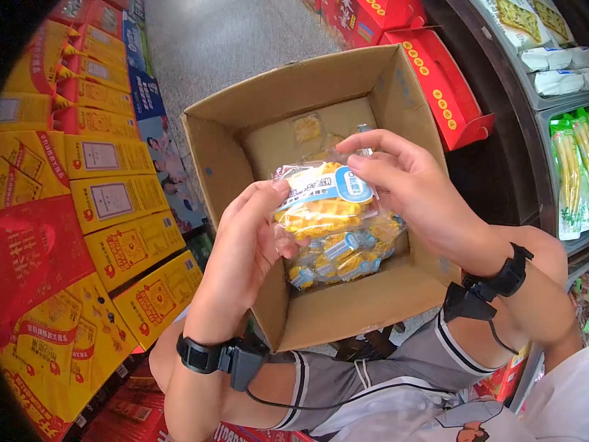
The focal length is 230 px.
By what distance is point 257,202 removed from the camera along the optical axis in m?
0.181

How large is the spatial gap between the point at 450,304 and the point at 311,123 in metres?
0.585

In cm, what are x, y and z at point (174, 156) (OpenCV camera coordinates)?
(-41.6, -22.1, 68.0)

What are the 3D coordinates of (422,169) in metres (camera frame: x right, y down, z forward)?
(0.107, -0.045, 0.165)

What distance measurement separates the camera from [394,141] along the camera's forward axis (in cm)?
18.6

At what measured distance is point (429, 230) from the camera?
156mm

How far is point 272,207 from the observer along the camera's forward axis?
0.625 ft

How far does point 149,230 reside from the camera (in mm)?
437

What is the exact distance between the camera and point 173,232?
53.2 centimetres

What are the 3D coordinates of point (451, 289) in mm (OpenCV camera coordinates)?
(160, 70, 184)

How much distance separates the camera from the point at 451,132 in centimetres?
34.8

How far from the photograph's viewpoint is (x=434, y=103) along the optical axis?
0.343 meters

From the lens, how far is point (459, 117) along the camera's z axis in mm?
334

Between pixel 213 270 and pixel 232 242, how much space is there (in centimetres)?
3.2
